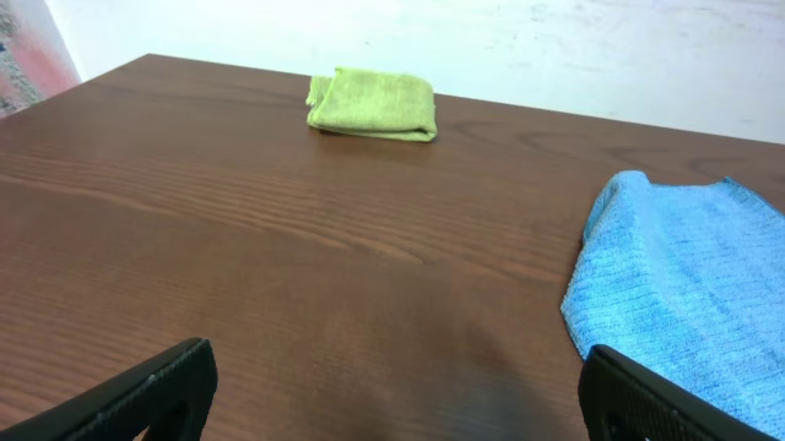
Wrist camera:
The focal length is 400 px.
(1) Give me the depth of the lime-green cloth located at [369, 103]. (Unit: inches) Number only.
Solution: 18.6
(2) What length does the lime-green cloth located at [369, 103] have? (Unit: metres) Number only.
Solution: 0.157
